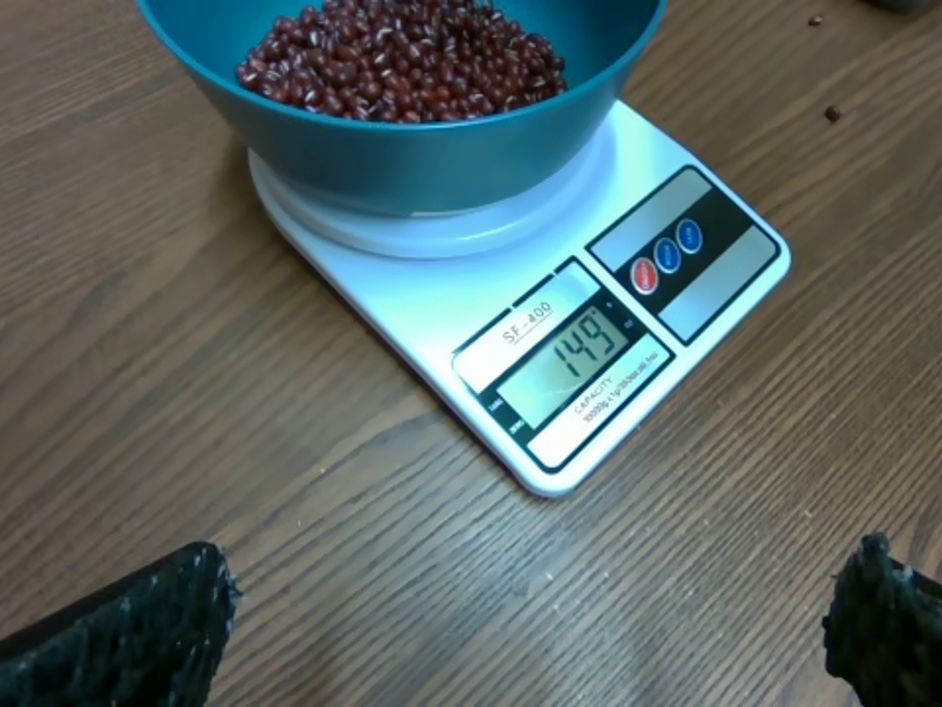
how far do I still have to push forward to be even with the scale at pixel (562, 374)
In cm, please. A rough figure will do. Leave out the unit.
=> 13
